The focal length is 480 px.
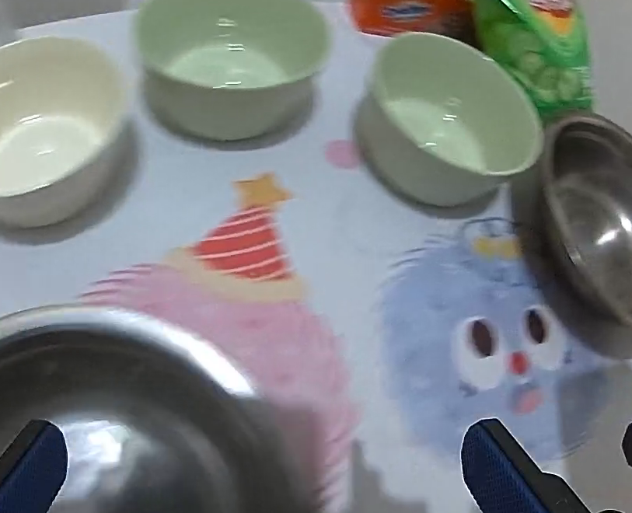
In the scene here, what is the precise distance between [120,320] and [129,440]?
6.7 cm

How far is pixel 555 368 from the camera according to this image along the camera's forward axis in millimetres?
280

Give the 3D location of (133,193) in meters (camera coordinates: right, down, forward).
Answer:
(-0.104, -0.037, 0.260)

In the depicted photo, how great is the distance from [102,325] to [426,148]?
0.180 meters

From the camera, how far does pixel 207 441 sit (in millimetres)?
197

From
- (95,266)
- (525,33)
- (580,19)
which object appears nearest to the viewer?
(95,266)

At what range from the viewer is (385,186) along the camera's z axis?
304 mm

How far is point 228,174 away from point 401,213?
109 mm

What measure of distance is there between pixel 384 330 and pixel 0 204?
210mm

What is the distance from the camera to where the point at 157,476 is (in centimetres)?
19.7

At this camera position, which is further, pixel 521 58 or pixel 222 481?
pixel 521 58

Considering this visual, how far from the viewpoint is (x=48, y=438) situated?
0.088 meters

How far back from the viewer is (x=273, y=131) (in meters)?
0.302

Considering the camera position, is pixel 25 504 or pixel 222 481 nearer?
pixel 25 504

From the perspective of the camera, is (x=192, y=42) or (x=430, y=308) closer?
(x=430, y=308)

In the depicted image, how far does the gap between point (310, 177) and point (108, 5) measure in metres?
0.860

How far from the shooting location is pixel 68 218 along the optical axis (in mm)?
243

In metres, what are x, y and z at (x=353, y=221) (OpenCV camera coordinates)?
(0.022, -0.021, 0.286)

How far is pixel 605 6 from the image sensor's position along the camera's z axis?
940 millimetres

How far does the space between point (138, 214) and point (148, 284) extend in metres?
0.044

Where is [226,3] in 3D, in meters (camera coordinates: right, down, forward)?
(-0.056, -0.172, 0.289)

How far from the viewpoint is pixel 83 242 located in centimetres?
24.0

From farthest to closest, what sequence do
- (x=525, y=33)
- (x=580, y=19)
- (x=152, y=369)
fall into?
(x=580, y=19)
(x=525, y=33)
(x=152, y=369)
